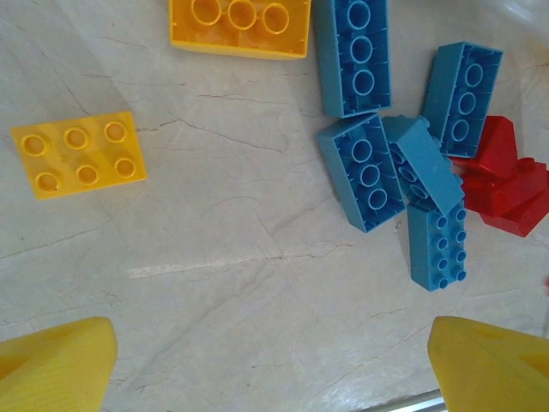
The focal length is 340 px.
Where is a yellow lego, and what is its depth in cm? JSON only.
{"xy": [88, 154], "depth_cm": 14.7}
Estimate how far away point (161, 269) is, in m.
0.19
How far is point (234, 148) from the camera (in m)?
0.19
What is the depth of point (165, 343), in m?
0.21
